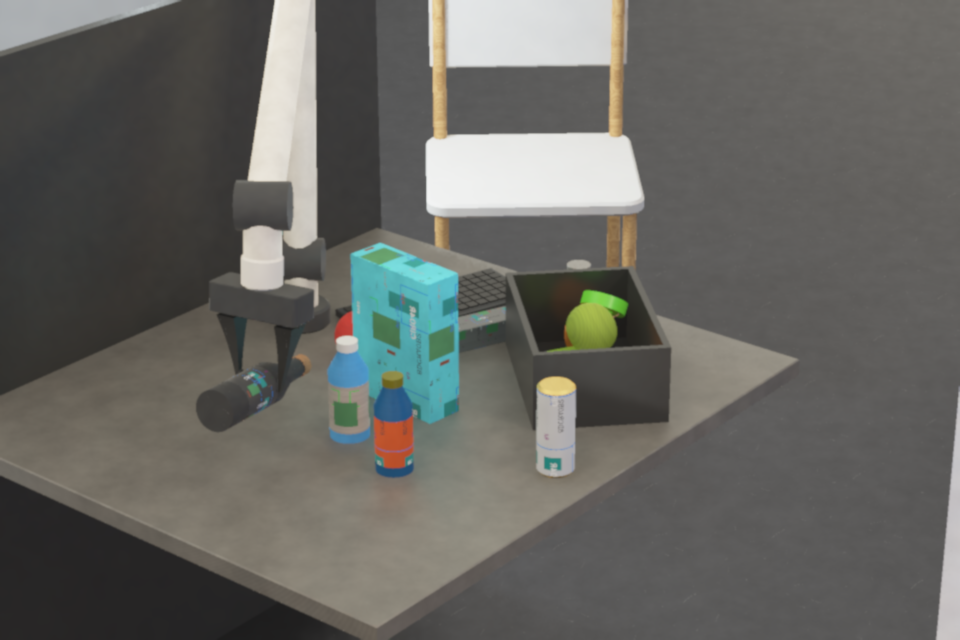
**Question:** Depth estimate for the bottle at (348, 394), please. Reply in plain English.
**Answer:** Its depth is about 10.5 feet.

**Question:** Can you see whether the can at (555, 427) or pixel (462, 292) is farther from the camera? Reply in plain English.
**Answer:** I'd go with pixel (462, 292).

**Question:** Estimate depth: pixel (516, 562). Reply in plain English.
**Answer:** Pixel (516, 562) sits about 13.6 feet away.

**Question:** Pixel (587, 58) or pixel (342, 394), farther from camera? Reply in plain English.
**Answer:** Pixel (587, 58).

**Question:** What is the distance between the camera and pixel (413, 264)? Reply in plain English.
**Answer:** 10.7 feet, roughly.

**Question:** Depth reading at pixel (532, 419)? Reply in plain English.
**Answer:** That's 10.7 feet.

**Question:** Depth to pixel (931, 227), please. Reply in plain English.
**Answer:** Maybe 18.5 feet.

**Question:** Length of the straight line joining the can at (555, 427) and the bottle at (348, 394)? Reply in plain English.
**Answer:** Straight line: 1.0 feet.

